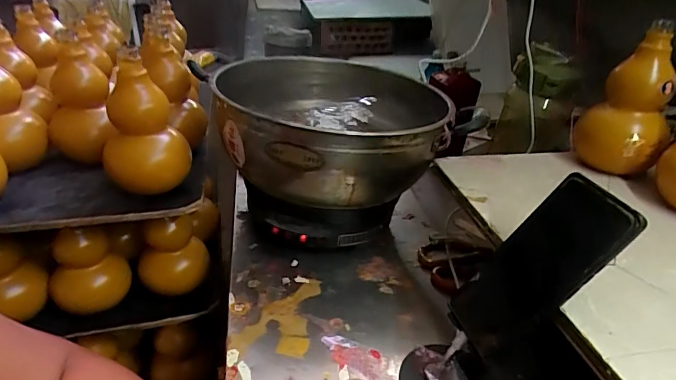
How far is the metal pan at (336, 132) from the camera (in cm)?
60.0
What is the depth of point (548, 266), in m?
0.368
